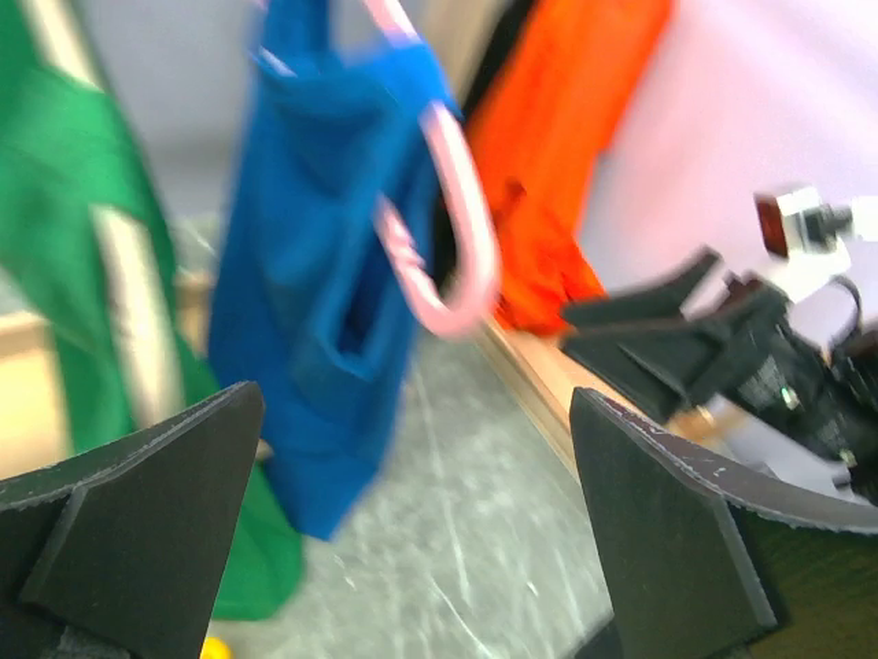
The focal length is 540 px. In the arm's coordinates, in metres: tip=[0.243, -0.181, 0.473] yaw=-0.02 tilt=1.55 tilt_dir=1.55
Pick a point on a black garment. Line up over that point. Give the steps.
Black garment: pixel (504, 37)
Where the gripper would land: (263, 641)
Offset right in the picture: about 0.081 m
Offset up in the picture: about 0.415 m
Picture right, in the arm's axes = (cos(yaw), sin(yaw)) = (cos(-0.02), sin(-0.02)) = (1.000, -0.020)
Picture up, in the arm's axes = (-sin(yaw), cos(yaw)) = (0.020, 1.000)
Move = offset right * picture right + offset up * picture up = 0.081 * (1.000, -0.020) + 0.415 * (0.020, 1.000) = (0.089, 0.413) m
New position = tip + move = (0.243, -0.181) + (0.089, 0.413) = (0.332, 0.232) m
Distance to move = sqrt(0.089^2 + 0.413^2) = 0.422 m
Lined up before moving (within 0.02 m)? 0.422 >= 0.02, so no
